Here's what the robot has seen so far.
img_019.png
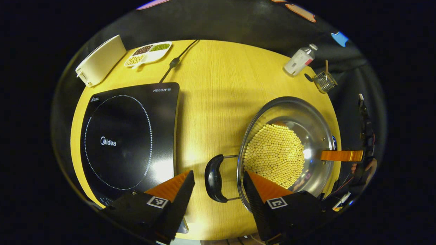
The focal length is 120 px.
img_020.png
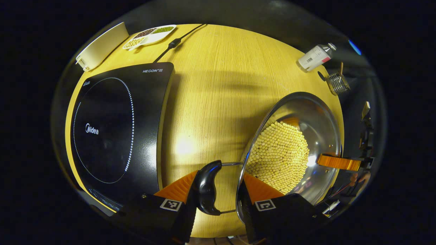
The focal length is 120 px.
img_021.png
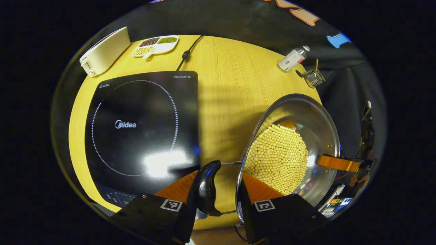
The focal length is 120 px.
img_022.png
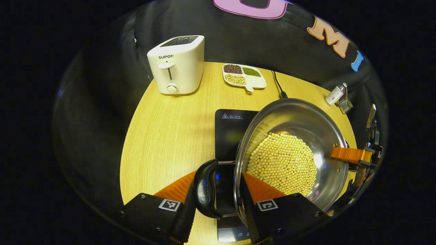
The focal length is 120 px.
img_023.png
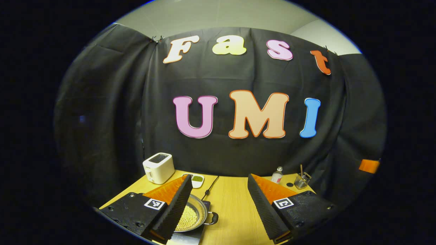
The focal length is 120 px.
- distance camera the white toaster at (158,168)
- 52.2 cm
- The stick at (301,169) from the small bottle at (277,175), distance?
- 22.8 cm
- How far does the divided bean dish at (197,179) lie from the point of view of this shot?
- 63.2 cm
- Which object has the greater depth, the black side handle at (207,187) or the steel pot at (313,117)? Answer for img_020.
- The steel pot
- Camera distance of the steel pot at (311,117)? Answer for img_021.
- 18.0 cm
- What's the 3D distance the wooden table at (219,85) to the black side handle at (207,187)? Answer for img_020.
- 18.0 cm
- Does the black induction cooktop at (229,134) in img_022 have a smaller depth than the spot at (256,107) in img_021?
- Yes
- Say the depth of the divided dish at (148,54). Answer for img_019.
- 24.9 cm
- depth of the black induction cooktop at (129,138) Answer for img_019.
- 14.4 cm
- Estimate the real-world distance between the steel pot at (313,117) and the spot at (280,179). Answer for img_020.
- 16.1 cm
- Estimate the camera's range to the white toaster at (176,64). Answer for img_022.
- 20.1 cm
